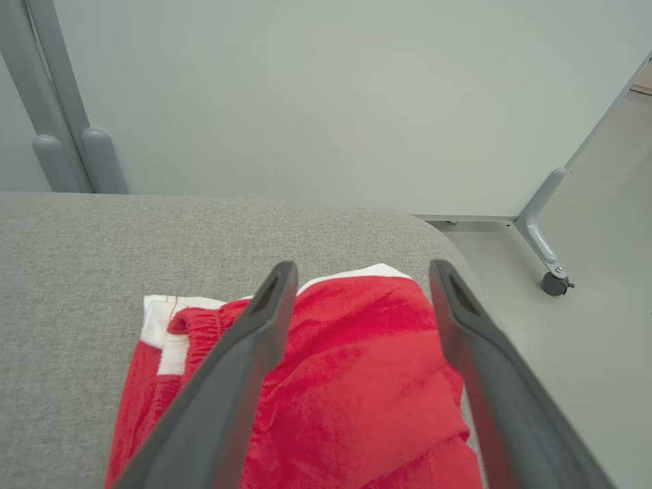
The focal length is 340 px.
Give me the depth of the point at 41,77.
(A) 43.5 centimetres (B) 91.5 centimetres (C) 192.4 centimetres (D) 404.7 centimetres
A
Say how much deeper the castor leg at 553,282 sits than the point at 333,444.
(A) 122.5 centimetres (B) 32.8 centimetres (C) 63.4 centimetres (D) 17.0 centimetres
C
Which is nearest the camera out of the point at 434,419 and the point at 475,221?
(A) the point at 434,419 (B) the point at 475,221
A
